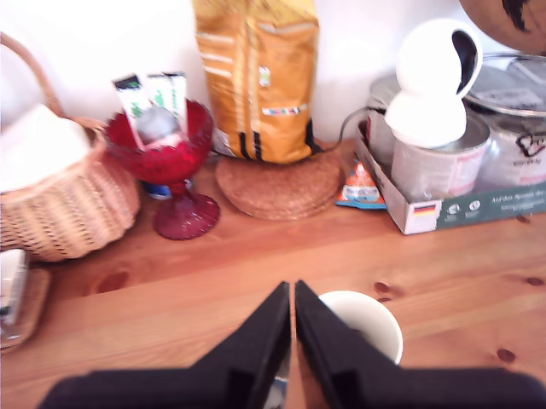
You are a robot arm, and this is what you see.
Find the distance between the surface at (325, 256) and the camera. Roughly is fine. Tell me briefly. Seen from the camera, the surface at (325, 256) lies at a depth of 19 in.
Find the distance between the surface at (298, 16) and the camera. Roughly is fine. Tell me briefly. Seen from the camera, the surface at (298, 16) lies at a depth of 17 in.
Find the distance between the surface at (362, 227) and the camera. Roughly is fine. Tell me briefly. Seen from the camera, the surface at (362, 227) lies at a depth of 20 in.
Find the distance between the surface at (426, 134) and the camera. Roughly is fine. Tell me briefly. Seen from the camera, the surface at (426, 134) lies at a depth of 17 in.
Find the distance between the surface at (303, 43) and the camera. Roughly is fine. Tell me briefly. Seen from the camera, the surface at (303, 43) lies at a depth of 18 in.
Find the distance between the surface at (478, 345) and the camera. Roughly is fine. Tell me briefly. Seen from the camera, the surface at (478, 345) lies at a depth of 15 in.
